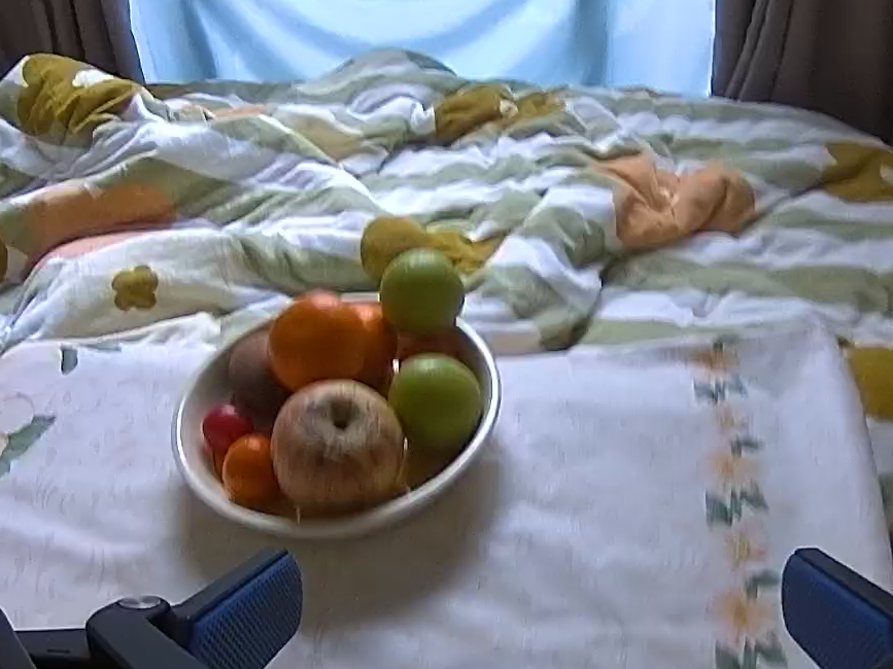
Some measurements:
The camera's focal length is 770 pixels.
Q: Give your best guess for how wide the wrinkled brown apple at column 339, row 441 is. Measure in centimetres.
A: 6.7 cm
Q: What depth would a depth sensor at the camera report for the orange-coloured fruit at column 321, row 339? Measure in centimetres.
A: 40.9 cm
